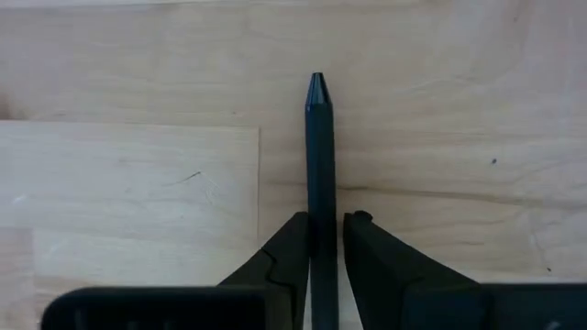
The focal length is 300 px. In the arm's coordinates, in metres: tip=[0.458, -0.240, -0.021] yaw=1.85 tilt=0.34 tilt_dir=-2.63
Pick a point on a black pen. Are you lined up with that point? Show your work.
Black pen: at (320, 174)
Going straight down, the gripper lands at: (323, 220)
Error right in the picture: about 0.000 m
Error up in the picture: about 0.017 m
Picture right, in the arm's axes = (cos(yaw), sin(yaw)) = (cos(1.85), sin(1.85)) = (-0.276, 0.961)
Picture up, in the arm's axes = (-sin(yaw), cos(yaw)) = (-0.961, -0.276)
Move = error right * picture right + error up * picture up = 0.000 * (-0.276, 0.961) + 0.017 * (-0.961, -0.276) = (-0.016, -0.005) m
New position = tip + move = (0.458, -0.240) + (-0.016, -0.005) = (0.442, -0.245) m
Distance to move = sqrt((-0.016)^2 + (-0.005)^2) = 0.017 m
Lined up (within 0.02 m)? 0.017 < 0.02, so yes
